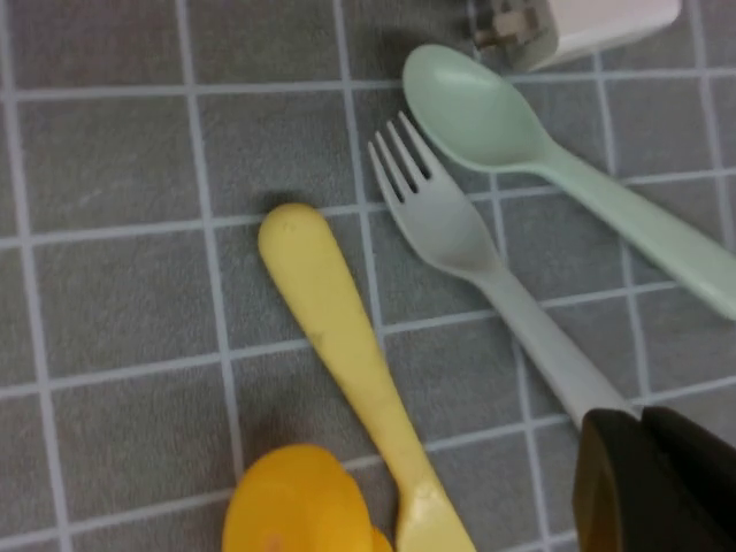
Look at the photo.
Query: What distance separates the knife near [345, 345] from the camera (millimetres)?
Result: About 212 mm
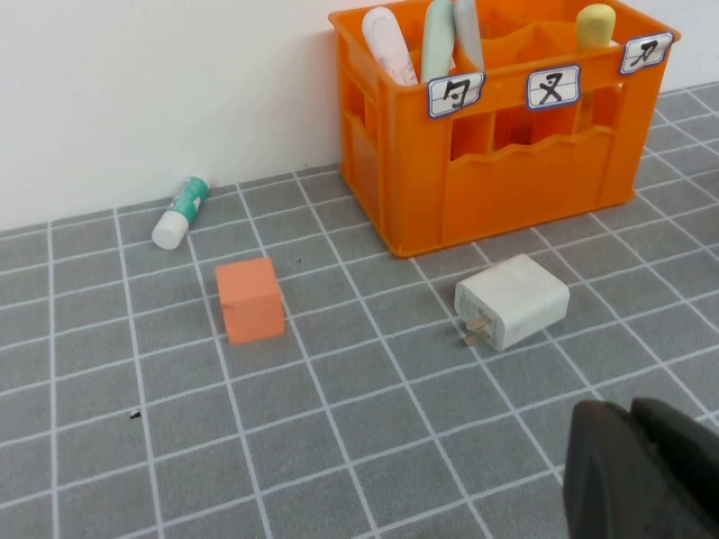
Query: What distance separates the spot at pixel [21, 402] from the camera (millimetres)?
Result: About 401 mm
